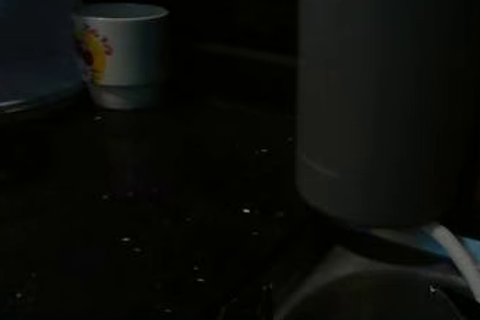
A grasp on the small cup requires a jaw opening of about 0.072 m.
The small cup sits 0.473 m from the camera.
